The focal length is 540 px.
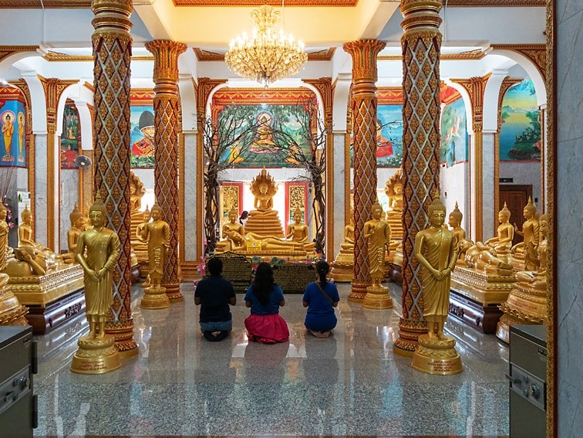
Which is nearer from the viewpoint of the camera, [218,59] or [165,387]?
[165,387]

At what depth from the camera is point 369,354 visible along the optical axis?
21.0 feet

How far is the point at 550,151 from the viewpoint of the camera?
104 inches

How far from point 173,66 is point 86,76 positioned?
16.6 ft

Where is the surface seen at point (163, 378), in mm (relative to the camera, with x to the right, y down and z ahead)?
(-1264, 1580, 5335)

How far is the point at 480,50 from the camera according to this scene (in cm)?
1266

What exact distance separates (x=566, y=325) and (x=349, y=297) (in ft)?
24.7

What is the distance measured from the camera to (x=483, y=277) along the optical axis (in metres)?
8.01

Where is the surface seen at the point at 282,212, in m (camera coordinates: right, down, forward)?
(-0.32, -0.22, 19.16)

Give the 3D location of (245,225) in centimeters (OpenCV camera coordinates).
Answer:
(-114, 15, 1345)

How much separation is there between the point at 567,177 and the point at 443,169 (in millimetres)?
16965

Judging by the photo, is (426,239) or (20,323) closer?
(426,239)

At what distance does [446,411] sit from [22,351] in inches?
130

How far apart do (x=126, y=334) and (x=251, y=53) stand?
5.28 m

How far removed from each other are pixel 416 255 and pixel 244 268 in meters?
6.01

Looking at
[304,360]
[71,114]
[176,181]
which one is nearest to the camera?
[304,360]

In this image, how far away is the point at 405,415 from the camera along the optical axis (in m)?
4.47

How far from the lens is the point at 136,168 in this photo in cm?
1882

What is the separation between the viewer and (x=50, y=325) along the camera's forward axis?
7.50m

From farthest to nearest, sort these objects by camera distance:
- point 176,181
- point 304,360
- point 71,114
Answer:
1. point 71,114
2. point 176,181
3. point 304,360

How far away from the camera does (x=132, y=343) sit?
630 cm

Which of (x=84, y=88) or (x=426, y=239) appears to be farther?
(x=84, y=88)

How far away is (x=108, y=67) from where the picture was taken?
20.5 ft
